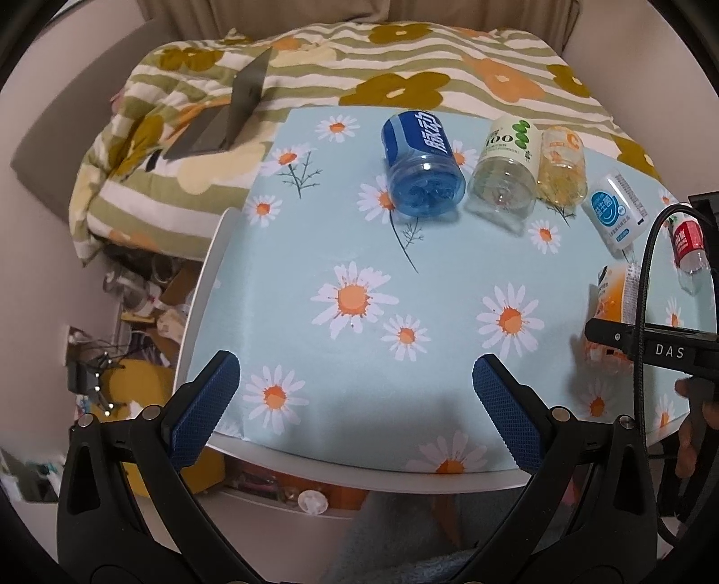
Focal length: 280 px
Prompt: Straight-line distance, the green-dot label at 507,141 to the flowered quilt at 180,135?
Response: 86 cm.

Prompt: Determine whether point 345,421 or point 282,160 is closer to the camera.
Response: Point 345,421.

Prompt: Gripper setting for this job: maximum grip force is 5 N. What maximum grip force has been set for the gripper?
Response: The maximum grip force is set to 5 N.

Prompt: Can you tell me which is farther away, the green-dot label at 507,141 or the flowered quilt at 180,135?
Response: The flowered quilt.

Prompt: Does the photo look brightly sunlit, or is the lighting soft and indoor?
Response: Soft indoor lighting

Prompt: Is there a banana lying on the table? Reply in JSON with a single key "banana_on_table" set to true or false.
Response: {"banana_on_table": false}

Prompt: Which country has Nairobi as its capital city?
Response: Kenya

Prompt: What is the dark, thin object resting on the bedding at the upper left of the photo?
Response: It looks like an open laptop.

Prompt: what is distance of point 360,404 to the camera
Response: 19 cm.

